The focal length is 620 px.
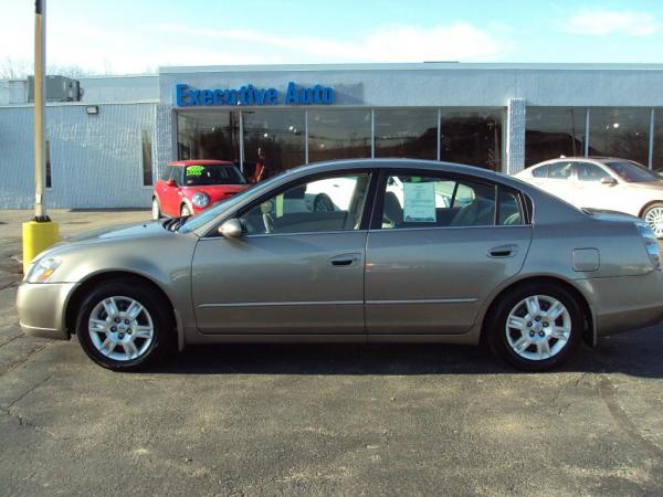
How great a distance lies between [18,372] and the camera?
4.63m

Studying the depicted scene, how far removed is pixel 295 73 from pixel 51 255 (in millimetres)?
13551

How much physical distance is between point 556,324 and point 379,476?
2052 millimetres

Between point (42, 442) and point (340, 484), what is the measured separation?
1.75 m

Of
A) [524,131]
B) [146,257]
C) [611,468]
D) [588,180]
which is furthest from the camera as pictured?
[524,131]

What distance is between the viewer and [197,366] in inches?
187

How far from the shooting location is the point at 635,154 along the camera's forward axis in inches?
709

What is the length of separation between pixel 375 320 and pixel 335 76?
13953 mm

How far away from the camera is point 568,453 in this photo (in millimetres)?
3334

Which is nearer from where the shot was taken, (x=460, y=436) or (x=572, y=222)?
(x=460, y=436)

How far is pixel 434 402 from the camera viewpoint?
4.03m

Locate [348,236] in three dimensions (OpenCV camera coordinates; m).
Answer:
(0.12, -0.08, 4.43)

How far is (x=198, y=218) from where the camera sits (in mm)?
4887

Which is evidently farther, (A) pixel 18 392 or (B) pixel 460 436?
(A) pixel 18 392

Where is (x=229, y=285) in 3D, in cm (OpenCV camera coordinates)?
(-73, 26, 438)

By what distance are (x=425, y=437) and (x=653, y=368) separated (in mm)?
2207

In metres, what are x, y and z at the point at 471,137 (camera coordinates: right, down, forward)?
(4.08, -3.24, 17.97)

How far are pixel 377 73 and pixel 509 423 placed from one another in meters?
14.8

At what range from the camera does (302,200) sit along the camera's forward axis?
4633 millimetres

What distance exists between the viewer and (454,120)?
17.8 metres

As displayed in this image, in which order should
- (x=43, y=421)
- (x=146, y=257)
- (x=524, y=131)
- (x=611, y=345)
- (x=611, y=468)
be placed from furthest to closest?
(x=524, y=131) → (x=611, y=345) → (x=146, y=257) → (x=43, y=421) → (x=611, y=468)

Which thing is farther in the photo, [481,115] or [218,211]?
[481,115]

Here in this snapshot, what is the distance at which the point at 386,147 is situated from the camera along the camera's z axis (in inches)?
704
